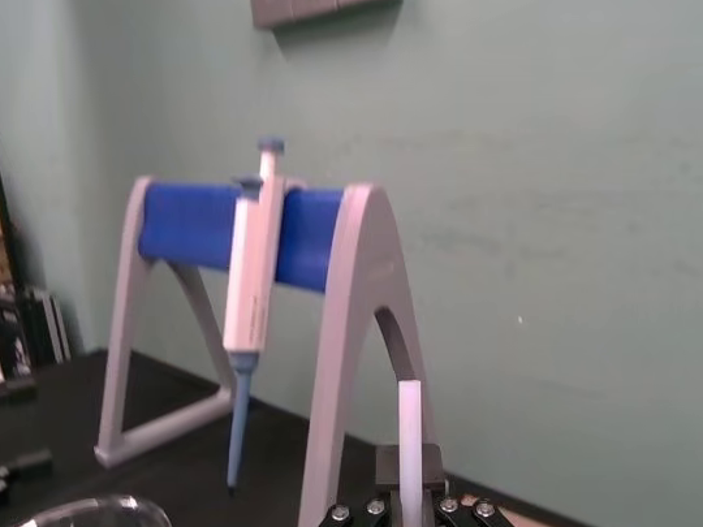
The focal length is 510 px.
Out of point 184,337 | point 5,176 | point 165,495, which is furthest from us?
point 5,176

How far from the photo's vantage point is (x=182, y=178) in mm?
1077

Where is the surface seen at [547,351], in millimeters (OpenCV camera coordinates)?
(260, 118, 665)

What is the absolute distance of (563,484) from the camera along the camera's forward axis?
69.0cm

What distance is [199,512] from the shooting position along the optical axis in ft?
1.424

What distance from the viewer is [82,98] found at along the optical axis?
49.35 inches

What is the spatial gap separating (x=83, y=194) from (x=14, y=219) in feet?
1.610

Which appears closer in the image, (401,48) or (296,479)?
(296,479)

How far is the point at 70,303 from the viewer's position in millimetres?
1554

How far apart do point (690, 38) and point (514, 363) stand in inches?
17.05

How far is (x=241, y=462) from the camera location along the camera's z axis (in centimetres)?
49.9

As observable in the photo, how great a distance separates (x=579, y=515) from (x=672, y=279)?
0.361 metres

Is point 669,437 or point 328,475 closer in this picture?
point 328,475

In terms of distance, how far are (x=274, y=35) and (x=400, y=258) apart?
2.089 ft

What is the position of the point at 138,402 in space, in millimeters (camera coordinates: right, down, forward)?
(-261, 172, 638)

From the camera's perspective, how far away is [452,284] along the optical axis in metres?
0.734

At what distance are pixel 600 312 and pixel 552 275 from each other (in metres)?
0.074

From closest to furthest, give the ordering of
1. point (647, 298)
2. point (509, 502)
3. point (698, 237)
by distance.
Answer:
point (509, 502) < point (698, 237) < point (647, 298)

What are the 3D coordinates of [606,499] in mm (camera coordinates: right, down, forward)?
(340, 315, 657)

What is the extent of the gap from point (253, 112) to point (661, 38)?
63.2cm

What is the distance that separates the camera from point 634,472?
0.626 metres

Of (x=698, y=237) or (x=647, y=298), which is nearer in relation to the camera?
(x=698, y=237)

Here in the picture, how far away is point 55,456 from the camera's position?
1.739 ft
